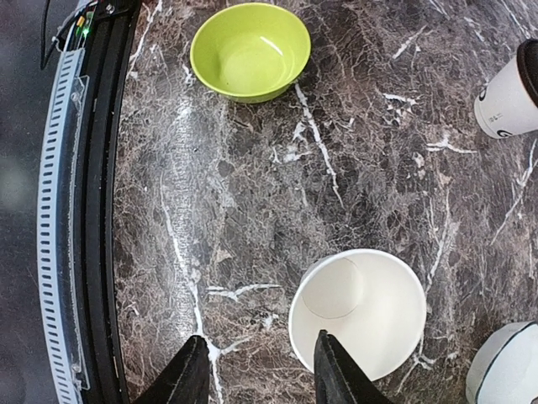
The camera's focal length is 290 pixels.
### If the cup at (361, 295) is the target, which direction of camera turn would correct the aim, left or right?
right

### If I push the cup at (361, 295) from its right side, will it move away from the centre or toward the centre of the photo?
toward the centre

